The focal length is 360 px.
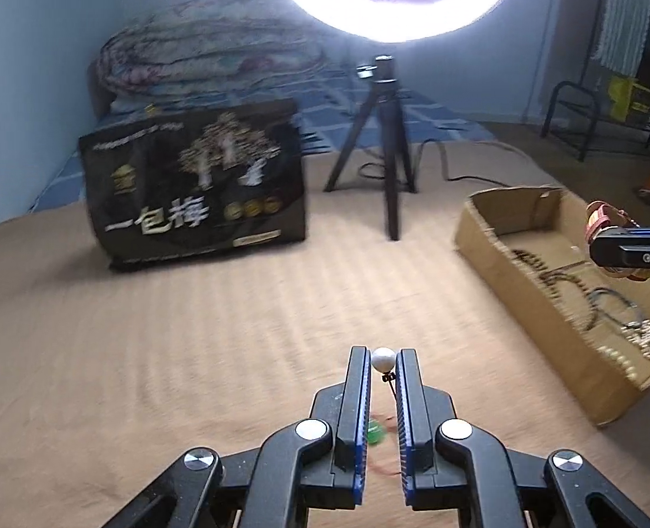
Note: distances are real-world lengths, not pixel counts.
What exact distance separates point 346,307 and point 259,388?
109 millimetres

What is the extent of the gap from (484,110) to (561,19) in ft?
2.737

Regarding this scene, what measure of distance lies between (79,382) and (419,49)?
1.851 meters

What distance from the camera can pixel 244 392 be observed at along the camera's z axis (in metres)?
0.256

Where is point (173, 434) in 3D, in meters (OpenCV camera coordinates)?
(-0.114, 0.121, 0.226)

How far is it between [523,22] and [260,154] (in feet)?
6.671

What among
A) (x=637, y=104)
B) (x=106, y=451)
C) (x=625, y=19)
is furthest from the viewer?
(x=637, y=104)

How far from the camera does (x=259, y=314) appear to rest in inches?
12.46

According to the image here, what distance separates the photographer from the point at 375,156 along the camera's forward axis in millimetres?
574

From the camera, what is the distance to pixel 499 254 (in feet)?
0.954

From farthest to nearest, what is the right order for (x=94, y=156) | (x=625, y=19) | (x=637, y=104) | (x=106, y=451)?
(x=637, y=104) > (x=625, y=19) > (x=94, y=156) > (x=106, y=451)

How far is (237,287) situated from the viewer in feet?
1.123

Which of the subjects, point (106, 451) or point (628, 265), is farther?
point (106, 451)

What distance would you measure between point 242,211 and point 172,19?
84.3cm

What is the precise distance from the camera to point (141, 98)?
900 millimetres

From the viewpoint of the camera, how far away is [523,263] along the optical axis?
34.9 centimetres

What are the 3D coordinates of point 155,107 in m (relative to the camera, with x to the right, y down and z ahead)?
(-0.508, -0.448, 0.903)

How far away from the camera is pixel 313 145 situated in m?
0.640

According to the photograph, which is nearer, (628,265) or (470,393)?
(628,265)

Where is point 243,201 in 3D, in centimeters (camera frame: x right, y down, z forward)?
(-8.4, -6.3, 35.7)

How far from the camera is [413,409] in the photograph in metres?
0.083

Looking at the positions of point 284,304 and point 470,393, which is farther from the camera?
point 284,304

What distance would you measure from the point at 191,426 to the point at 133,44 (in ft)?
3.362
